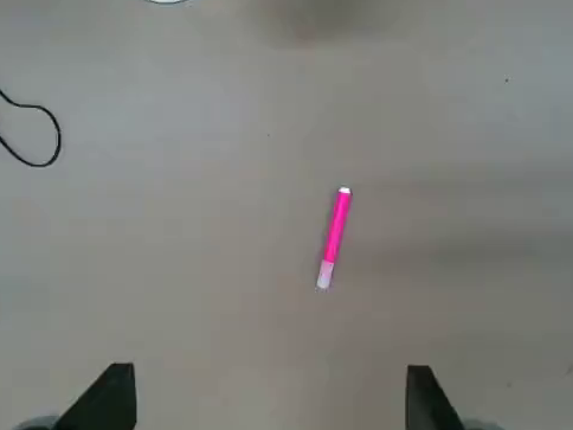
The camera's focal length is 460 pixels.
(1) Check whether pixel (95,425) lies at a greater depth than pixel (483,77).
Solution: No.
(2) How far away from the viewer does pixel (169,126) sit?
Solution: About 57.8 cm from the camera.
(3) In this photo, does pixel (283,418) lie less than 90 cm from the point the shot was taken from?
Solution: Yes.
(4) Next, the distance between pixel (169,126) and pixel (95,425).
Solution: roughly 50.2 cm
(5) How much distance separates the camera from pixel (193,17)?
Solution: About 55.8 cm.
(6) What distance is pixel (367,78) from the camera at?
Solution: Approximately 56.1 cm.
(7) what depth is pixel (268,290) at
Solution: It's 60.3 cm away.
